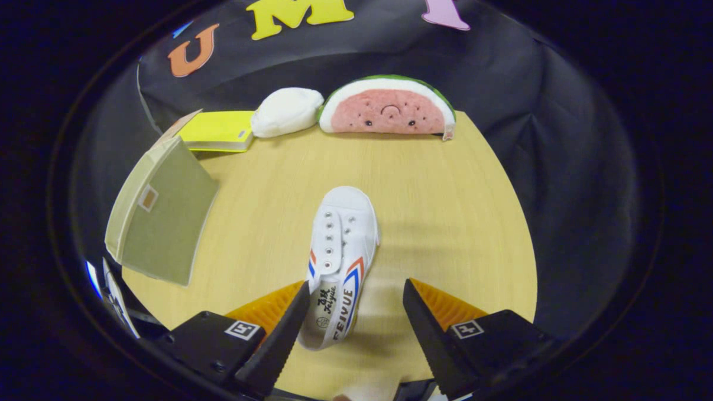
**Which is closest to the camera between the white canvas shoe at <340, 258> and the white plush at <286, 111>?**
The white canvas shoe

**Which is closest to the camera between the wooden table at <441, 215> and the watermelon-slice plush at <388, 108>?**
The wooden table

**Which is closest to the camera between the surface at <435, 137> and the surface at <294, 300>?**
The surface at <294, 300>

**Which is closest to the camera between the yellow book at <217, 130> and the surface at <496, 244>?**
The surface at <496, 244>

**Which is closest to the camera between the surface at <426, 339> and the surface at <326, 215>?**
The surface at <426, 339>

**Which is closest to the camera between the surface at <321, 81> and the surface at <365, 95>?**
The surface at <365, 95>

